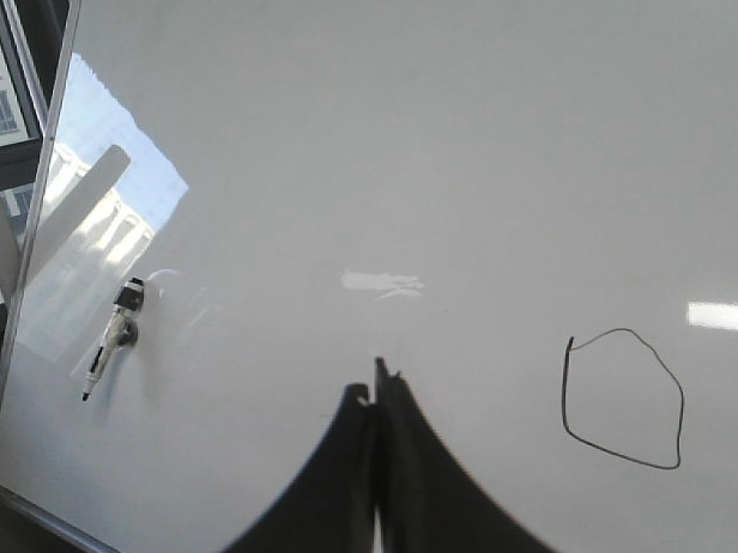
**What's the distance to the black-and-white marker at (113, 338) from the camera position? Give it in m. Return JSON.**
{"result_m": 0.641}

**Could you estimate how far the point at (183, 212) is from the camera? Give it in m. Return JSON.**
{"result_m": 0.626}

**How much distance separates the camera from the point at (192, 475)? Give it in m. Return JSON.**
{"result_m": 0.581}

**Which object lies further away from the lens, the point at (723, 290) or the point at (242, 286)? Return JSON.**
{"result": "point at (242, 286)"}

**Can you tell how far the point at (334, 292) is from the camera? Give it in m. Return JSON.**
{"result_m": 0.516}

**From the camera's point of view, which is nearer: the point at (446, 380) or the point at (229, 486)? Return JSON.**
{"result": "point at (446, 380)"}

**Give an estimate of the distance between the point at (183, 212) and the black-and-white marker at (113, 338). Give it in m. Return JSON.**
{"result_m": 0.157}

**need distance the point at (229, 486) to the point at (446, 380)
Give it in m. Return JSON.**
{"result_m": 0.243}

